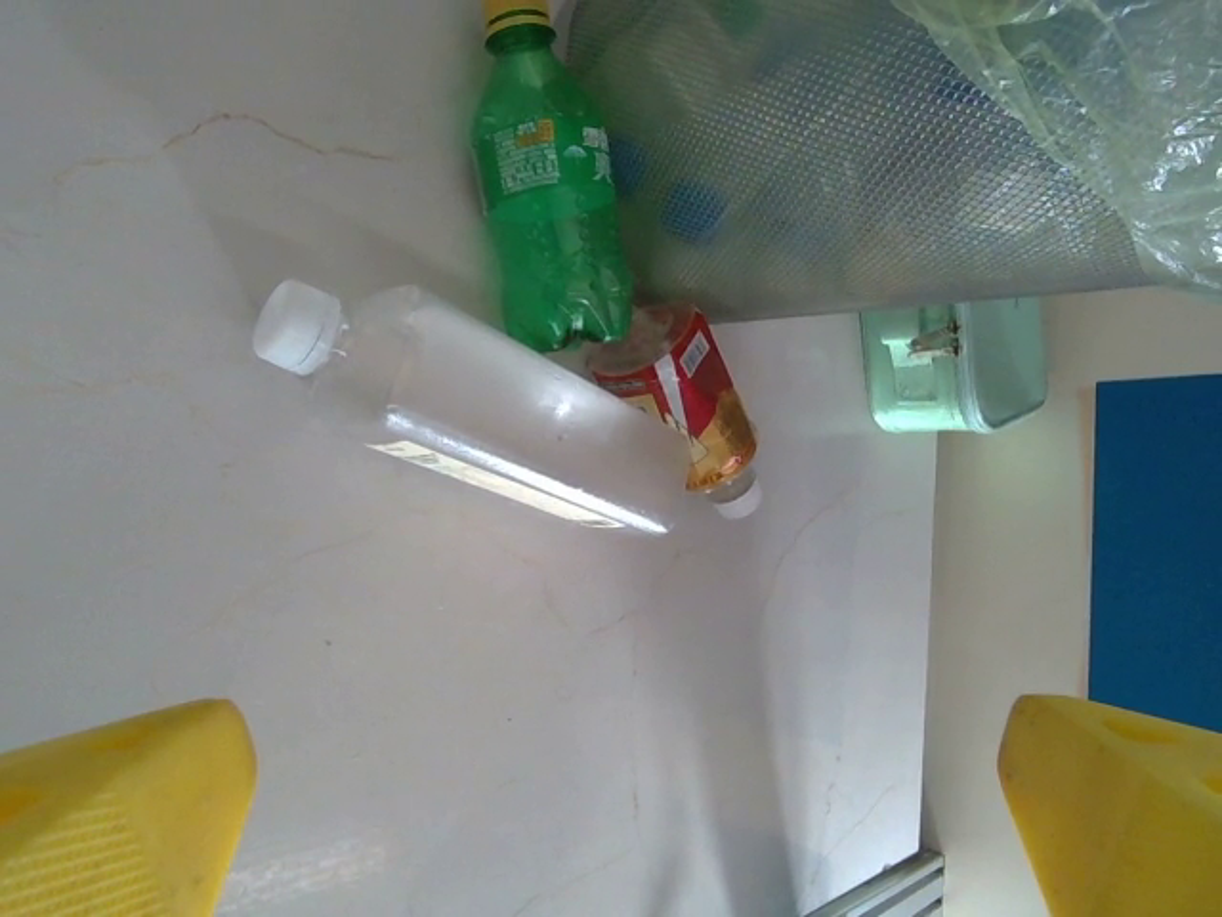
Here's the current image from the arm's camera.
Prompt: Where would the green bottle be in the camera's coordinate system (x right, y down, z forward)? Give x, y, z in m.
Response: [-0.030, -0.137, 0.318]

